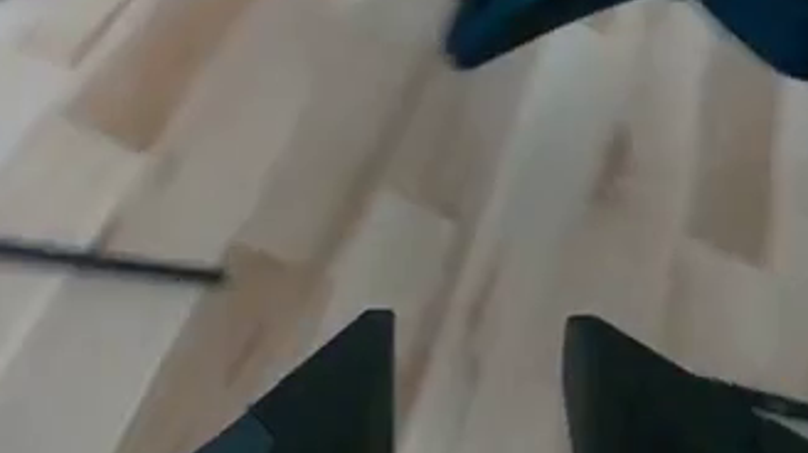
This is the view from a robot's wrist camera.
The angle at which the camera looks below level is 58°.
